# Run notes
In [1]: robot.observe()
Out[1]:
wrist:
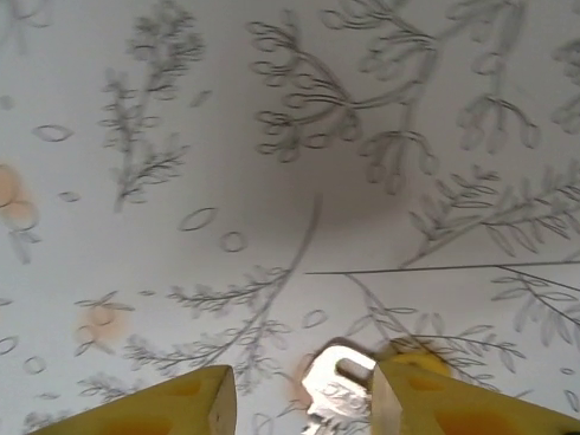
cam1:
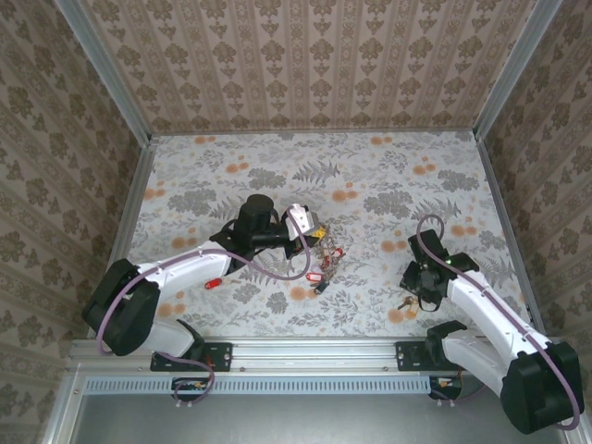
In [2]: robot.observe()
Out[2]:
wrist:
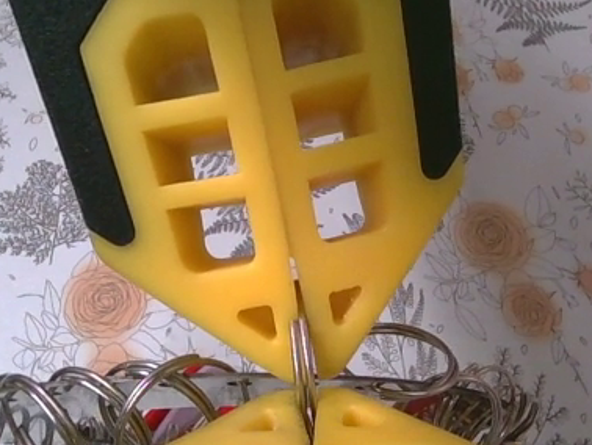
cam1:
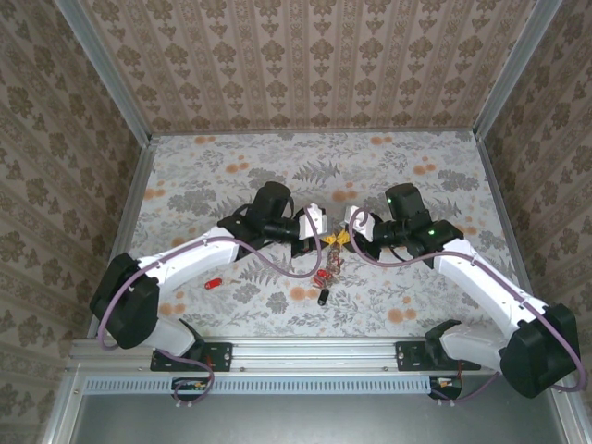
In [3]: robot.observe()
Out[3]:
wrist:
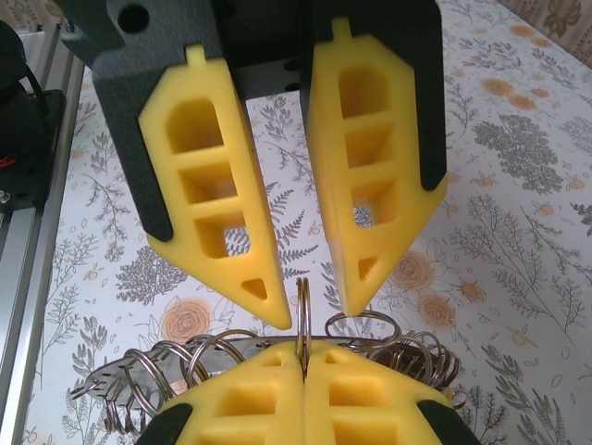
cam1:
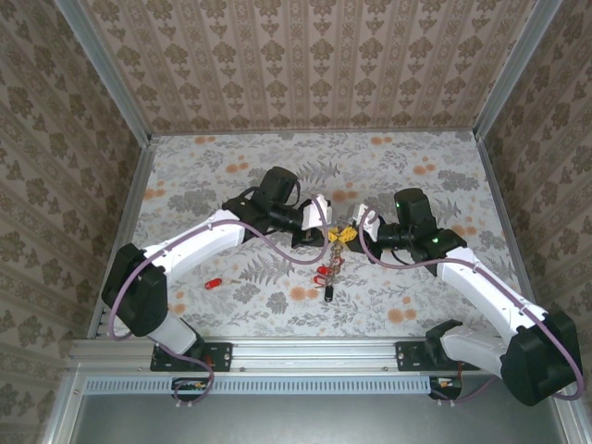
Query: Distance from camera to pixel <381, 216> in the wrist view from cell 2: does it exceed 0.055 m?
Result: Yes.
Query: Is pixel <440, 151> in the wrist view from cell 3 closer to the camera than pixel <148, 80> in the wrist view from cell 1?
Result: Yes.
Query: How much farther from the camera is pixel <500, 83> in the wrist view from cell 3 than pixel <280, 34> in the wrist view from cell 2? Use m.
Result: 0.409 m.
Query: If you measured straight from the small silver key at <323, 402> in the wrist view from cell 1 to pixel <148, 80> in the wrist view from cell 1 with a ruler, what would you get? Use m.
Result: Around 0.100 m.
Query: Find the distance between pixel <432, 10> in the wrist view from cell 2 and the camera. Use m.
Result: Around 0.076 m.
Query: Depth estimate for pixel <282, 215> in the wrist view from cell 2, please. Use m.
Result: Around 0.084 m.
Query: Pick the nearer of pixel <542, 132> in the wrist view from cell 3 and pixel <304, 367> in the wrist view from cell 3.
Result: Pixel <304, 367> in the wrist view from cell 3.
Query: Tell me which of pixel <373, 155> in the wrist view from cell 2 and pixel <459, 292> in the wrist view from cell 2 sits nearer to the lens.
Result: Pixel <373, 155> in the wrist view from cell 2.
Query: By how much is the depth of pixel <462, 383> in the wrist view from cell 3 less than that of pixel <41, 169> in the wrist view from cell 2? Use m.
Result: 0.061 m.
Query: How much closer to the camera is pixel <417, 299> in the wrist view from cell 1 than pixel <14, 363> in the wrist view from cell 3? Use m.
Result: 0.151 m.
